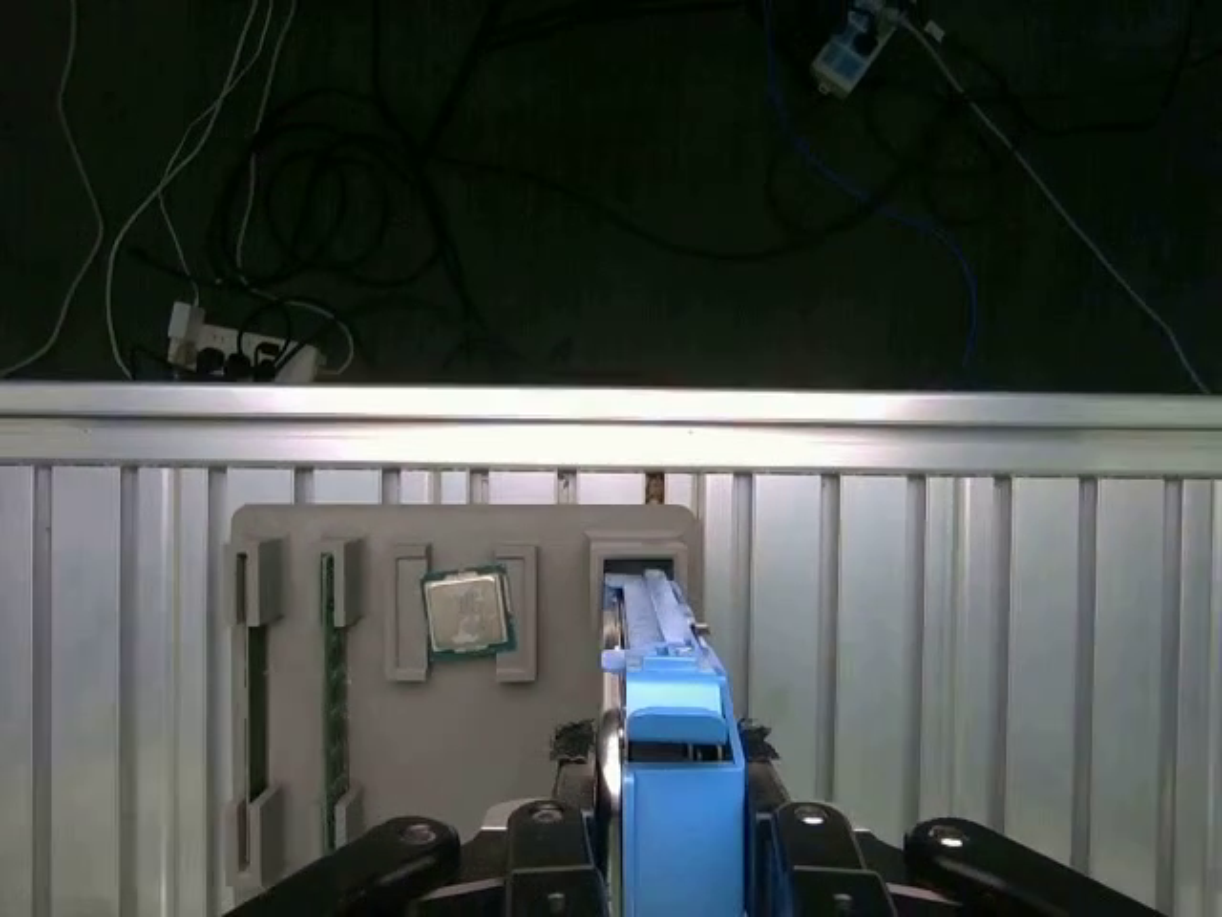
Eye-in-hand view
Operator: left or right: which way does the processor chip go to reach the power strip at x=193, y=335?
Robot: left
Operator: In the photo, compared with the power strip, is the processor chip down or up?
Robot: down
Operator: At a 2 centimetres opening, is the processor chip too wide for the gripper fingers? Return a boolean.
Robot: True
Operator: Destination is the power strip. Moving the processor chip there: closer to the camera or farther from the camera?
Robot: farther
